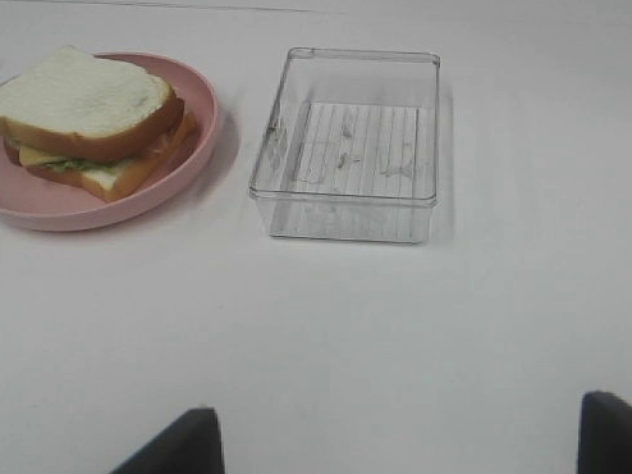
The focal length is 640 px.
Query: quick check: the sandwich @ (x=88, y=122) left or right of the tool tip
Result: left
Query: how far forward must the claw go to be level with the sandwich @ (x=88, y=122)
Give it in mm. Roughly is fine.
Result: about 391 mm
